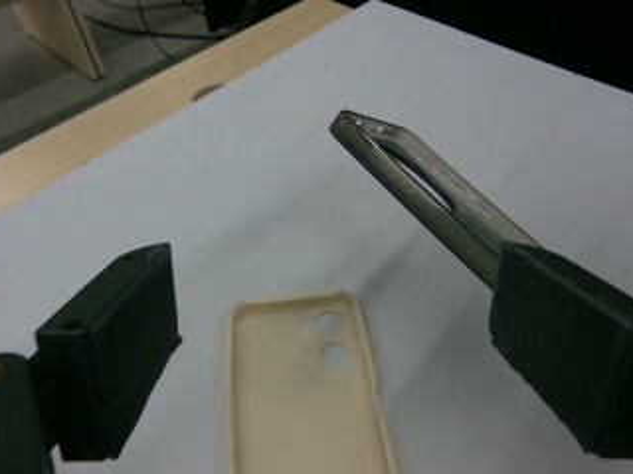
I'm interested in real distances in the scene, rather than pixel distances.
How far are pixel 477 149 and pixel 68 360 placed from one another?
36.3 cm

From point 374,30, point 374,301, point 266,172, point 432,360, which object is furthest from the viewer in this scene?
point 374,30

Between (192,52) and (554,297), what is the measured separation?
183.9 centimetres

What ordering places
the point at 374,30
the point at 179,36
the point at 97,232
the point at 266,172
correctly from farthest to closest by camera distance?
the point at 179,36 → the point at 374,30 → the point at 266,172 → the point at 97,232

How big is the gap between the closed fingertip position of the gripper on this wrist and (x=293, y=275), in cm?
17.7

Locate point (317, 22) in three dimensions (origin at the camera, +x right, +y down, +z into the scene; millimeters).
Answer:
(1, -270, 539)

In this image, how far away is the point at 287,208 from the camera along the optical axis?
0.325m

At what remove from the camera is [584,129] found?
0.382 meters

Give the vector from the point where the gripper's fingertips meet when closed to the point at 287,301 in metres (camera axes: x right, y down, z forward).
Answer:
(-0.024, 0.033, 0.158)

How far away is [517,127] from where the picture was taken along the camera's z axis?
384 mm

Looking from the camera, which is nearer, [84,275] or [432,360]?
[432,360]

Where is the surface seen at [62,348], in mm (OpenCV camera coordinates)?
(-38, 17, 62)

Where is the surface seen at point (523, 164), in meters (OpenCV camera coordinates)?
(0.168, -0.059, 0.356)

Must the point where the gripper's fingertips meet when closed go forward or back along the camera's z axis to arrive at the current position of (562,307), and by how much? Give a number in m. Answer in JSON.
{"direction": "back", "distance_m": 0.037}

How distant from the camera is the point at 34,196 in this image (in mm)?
329

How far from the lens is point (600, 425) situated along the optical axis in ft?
0.225

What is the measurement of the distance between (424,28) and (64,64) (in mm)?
1672

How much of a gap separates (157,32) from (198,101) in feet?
5.370

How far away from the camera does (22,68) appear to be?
1624 mm

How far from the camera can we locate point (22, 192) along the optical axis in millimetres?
360

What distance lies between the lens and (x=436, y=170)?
8.91 inches

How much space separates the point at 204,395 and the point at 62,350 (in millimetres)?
193

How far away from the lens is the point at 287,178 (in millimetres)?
345

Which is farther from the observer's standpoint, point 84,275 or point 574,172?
point 574,172

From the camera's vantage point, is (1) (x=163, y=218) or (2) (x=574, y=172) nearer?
(1) (x=163, y=218)

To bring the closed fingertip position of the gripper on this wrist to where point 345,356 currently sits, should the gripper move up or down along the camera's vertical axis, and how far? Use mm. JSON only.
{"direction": "down", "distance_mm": 63}

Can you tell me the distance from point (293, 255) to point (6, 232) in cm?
21.4
